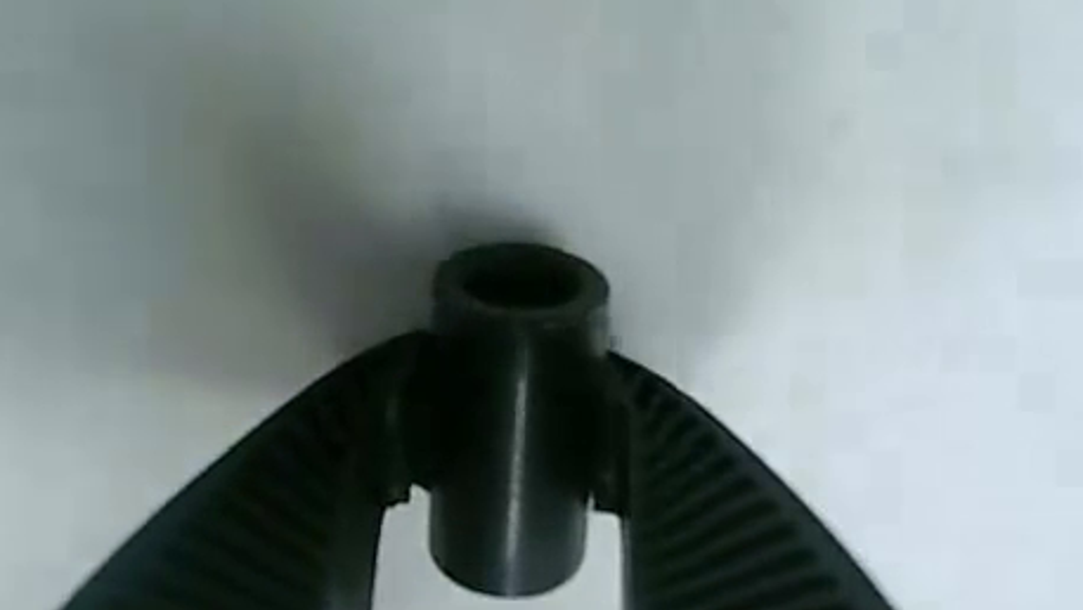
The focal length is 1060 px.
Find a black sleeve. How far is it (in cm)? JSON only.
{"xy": [519, 367], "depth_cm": 12.2}
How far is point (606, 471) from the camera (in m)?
0.127
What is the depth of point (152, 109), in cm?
13.7
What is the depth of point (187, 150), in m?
0.139
